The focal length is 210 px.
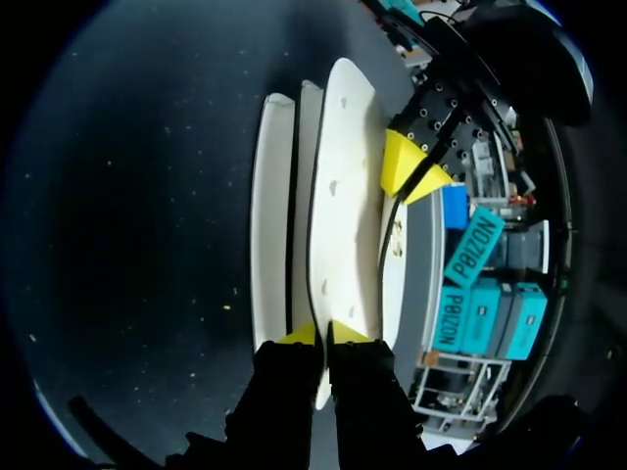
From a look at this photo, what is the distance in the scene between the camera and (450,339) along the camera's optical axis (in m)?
0.836

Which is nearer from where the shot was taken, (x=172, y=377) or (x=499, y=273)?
(x=172, y=377)

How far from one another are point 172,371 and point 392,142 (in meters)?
0.182

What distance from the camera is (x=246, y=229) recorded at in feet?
0.353

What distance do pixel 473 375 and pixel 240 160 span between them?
3.506m

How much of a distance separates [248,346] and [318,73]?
225 mm

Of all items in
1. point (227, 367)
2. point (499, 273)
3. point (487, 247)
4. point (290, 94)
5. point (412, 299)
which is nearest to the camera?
point (227, 367)

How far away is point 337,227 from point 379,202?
0.057 meters

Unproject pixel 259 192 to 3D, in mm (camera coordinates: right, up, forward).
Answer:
(-36, 29, 110)

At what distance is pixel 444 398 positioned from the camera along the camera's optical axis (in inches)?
87.48

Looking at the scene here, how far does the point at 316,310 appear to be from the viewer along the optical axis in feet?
0.308

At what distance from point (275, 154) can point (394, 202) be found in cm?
8.4

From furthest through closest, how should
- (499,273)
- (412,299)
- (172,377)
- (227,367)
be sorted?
1. (499,273)
2. (412,299)
3. (227,367)
4. (172,377)

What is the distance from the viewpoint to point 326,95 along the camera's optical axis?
0.275ft

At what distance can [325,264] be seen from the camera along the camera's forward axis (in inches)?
3.84

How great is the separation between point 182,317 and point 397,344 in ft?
1.176

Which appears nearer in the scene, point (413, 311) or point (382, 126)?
point (382, 126)

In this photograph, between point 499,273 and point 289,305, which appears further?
point 499,273

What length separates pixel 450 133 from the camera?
108 mm

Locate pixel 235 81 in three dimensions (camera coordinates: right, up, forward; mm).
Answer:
(-54, 98, 89)

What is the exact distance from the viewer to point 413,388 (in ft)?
8.963

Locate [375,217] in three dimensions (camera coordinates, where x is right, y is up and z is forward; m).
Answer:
(0.036, 0.018, 0.141)

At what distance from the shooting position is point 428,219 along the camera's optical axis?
48.5 cm
